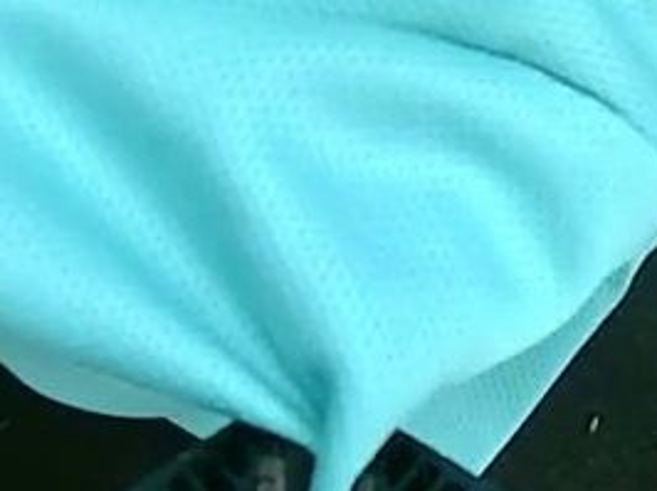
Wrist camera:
**Question:** Which is further off, the spot at (458, 487) or the spot at (463, 238)?
**Answer:** The spot at (463, 238).

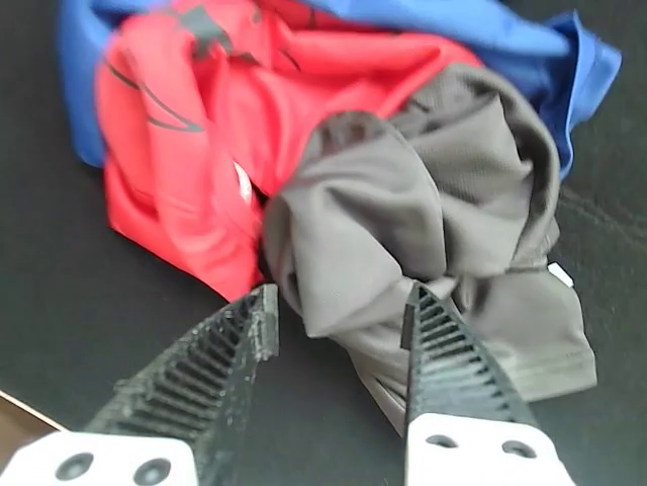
**Question:** Which is further off, the grey shirt at (436, 213) or the spot at (618, 88)?
**Answer:** The spot at (618, 88).

